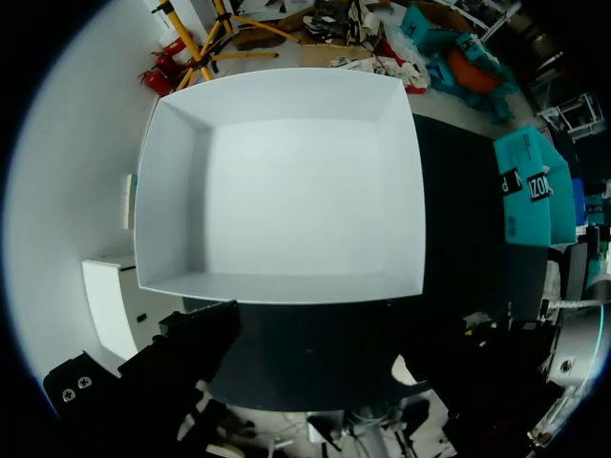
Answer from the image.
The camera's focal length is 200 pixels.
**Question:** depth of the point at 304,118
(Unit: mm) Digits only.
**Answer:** 338

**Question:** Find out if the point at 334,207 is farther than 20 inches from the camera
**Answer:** nope

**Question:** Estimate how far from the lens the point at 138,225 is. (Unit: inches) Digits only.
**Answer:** 8.1

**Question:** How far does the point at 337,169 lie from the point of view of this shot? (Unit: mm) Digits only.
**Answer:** 340

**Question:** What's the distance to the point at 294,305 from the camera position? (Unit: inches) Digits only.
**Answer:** 13.6

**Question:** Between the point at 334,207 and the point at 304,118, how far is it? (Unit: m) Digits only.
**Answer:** 0.181

